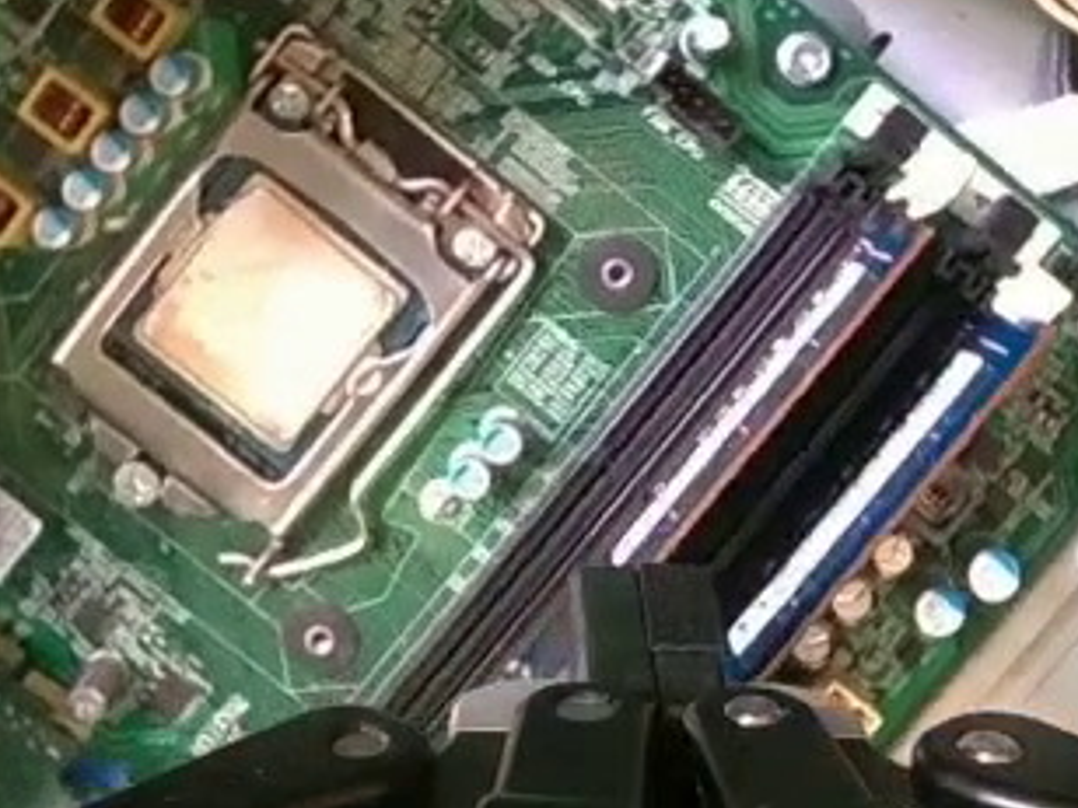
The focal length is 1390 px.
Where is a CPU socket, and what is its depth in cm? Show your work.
Position in the image: (267, 341)
Endpoints: (164, 470), (430, 127)
Size in the image = √((430 - 164)² + (470 - 127)²) = 434 px
Real size ≈ 6.7 cm
Depth = focal length × real size / size in the image = 1390 × 6.7 / 434 = 21.5 cm
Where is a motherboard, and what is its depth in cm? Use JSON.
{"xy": [190, 208], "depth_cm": 21.1}
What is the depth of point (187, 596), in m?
0.220
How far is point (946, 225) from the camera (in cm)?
20.1
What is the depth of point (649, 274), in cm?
21.3
